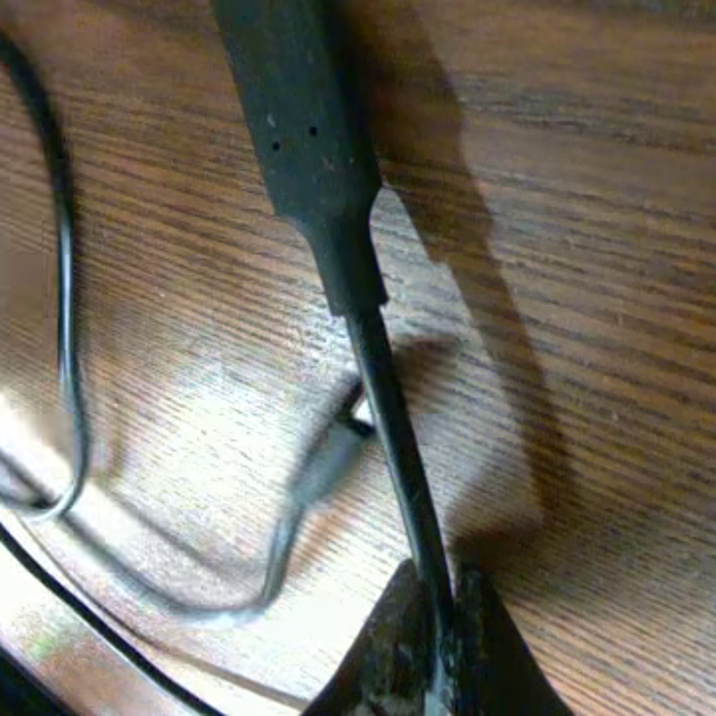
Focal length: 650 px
### Where's the thick black plug @ x=297, y=100 relative to the claw, left or right?
Left.

